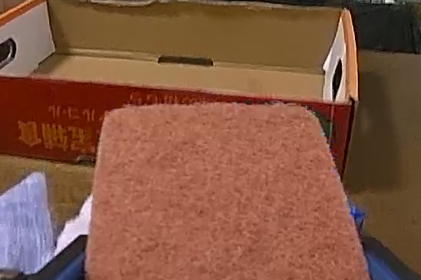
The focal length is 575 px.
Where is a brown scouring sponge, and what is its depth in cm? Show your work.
Pixel: (227, 244)
Endpoints: (86, 258), (361, 245)
Size in the image = √((361 - 86)² + (258 - 245)²) = 275 px
Actual size ≈ 6.3 cm
Depth = focal length · actual size / size in the image = 575 · 6.3 / 275 = 13.2 cm
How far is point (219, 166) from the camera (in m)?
0.147
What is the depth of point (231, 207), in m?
0.136
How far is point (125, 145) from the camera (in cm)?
15.1
